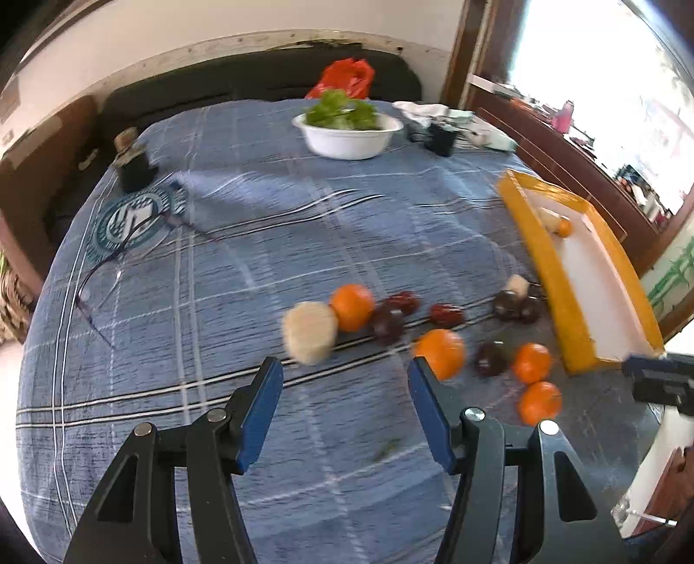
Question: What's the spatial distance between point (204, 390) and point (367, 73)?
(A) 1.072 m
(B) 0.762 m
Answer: (A) 1.072 m

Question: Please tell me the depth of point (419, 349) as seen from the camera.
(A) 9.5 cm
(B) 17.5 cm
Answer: (B) 17.5 cm

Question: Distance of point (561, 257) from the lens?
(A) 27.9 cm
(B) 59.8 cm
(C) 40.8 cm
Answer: (A) 27.9 cm

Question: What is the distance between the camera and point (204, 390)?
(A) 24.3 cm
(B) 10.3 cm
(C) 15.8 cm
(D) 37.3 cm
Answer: (C) 15.8 cm

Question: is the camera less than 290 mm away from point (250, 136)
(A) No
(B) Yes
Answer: (A) No

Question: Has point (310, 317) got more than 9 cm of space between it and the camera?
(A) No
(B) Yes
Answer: (B) Yes

